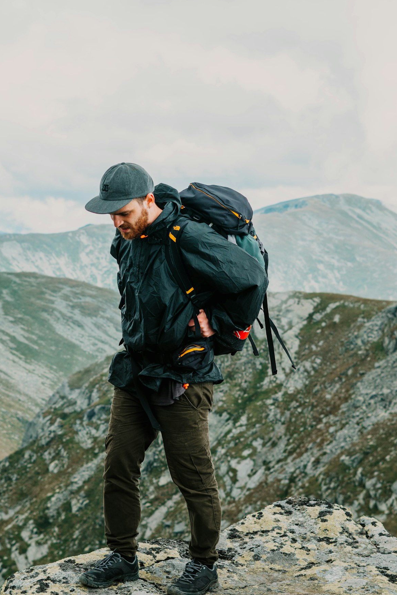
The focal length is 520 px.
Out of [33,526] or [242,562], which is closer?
[242,562]

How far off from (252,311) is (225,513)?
27671 mm

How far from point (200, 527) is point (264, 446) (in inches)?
1214

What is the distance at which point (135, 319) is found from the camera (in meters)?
6.52

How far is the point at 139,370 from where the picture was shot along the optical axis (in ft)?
21.7

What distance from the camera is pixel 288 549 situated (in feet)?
28.8

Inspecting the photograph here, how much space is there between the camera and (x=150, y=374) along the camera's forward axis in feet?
21.1

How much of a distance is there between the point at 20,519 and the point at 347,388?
30.0 meters

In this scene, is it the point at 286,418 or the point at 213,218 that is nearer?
the point at 213,218

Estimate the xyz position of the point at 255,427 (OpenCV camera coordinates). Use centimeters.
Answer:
(412, 945, 3881)

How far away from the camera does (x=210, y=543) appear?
6.95 metres

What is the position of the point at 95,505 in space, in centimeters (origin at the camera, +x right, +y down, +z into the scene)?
(-808, 1631, 4146)

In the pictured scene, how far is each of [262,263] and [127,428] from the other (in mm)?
2752

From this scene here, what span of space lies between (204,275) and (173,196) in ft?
3.82

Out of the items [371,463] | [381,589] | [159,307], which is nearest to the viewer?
[159,307]

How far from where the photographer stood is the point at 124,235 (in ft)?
21.0

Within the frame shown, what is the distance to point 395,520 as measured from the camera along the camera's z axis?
2267cm

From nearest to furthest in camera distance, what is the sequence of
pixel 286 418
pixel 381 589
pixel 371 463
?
1. pixel 381 589
2. pixel 371 463
3. pixel 286 418

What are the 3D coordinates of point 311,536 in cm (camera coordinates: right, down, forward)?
(190, 403, 913)

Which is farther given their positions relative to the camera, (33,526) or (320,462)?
(33,526)

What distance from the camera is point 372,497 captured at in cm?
2495

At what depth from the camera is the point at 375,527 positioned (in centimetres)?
954

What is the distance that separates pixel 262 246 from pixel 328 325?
132ft
